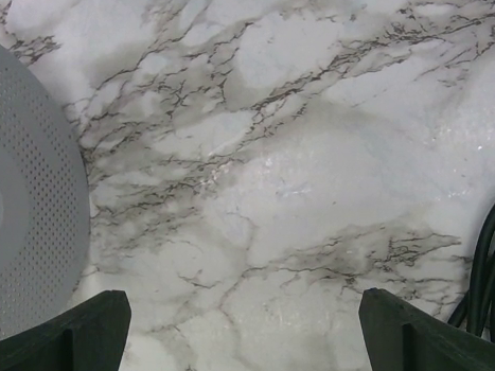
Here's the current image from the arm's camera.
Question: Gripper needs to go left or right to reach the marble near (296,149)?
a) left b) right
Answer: b

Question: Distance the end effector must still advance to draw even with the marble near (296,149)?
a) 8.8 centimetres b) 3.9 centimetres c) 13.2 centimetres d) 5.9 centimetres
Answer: c

